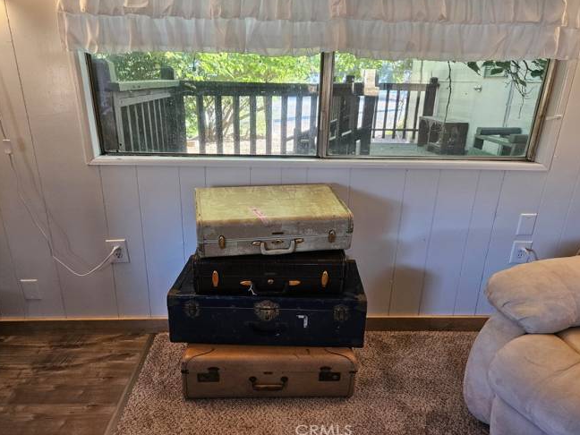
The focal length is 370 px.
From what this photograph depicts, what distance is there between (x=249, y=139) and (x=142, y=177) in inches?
19.0

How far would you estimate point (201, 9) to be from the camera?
1282 millimetres

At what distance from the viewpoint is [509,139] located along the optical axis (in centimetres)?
168

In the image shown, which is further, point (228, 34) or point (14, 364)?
point (14, 364)

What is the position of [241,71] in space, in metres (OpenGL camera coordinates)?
(-0.20, 0.59, -1.50)

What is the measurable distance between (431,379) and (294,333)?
652 mm

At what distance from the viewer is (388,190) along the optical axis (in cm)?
165

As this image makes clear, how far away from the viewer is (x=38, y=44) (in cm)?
136

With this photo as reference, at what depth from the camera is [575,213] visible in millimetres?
1748

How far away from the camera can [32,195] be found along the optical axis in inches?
61.9

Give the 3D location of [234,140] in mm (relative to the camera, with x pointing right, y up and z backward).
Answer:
(-243, 336, -1611)

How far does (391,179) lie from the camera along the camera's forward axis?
164cm

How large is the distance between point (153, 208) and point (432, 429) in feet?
4.59

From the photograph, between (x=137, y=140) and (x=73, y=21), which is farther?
(x=137, y=140)

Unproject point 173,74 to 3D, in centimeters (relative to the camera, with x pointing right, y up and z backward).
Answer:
(-47, 58, -150)

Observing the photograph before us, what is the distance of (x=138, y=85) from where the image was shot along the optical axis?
1.51 metres

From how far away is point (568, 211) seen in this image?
174 centimetres

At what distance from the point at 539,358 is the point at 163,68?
1638 mm

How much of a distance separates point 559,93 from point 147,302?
205 centimetres

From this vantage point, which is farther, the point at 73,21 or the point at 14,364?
the point at 14,364

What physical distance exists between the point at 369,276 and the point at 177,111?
1.15m
